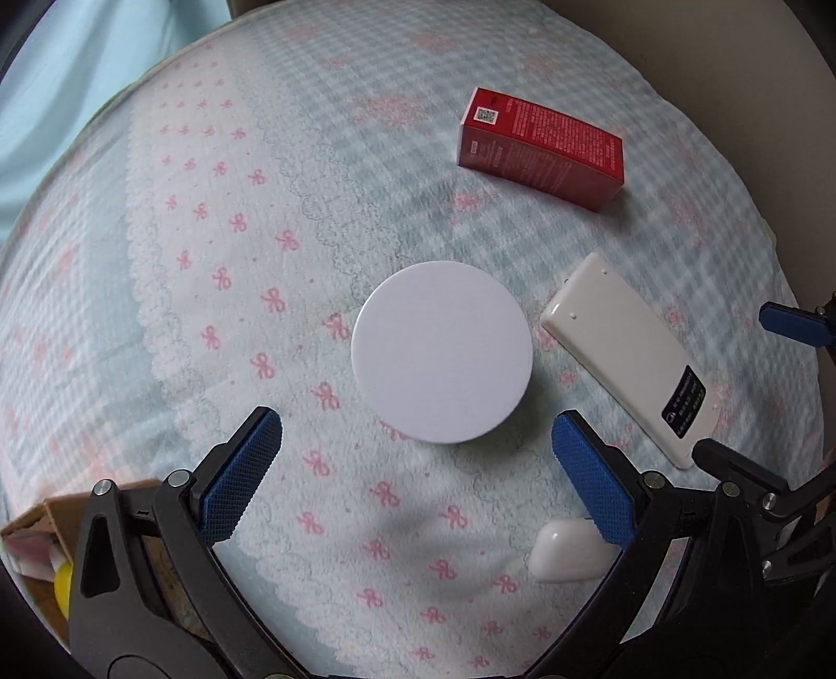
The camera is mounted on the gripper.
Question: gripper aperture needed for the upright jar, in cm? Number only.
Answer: 6.7

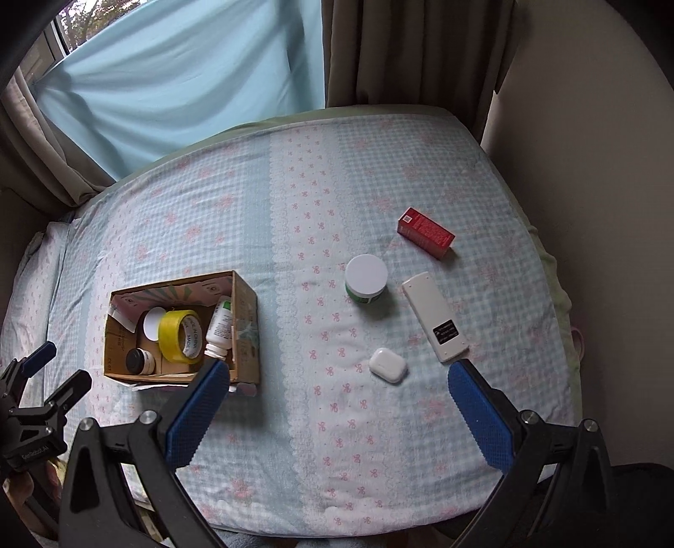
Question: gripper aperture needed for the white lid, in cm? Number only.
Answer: 6.8

